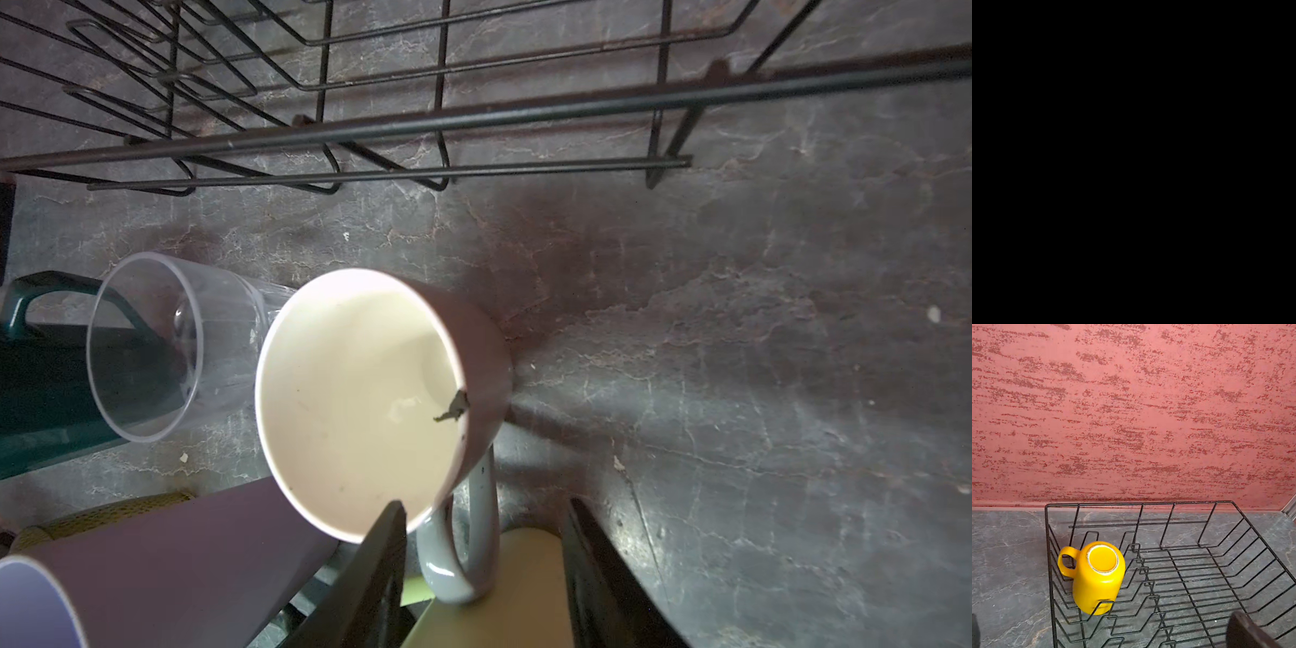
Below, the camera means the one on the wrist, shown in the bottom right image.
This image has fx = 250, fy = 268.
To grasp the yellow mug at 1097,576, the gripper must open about 9.2 cm.
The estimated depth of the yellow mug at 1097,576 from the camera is 38.3 cm.
